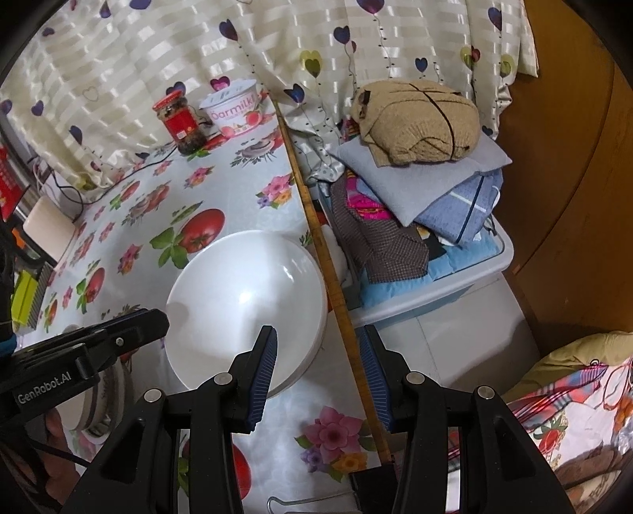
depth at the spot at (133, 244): 29.6cm
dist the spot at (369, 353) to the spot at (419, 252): 45.2cm
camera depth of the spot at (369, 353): 9.6cm
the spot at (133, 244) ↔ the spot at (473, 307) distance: 102.4cm
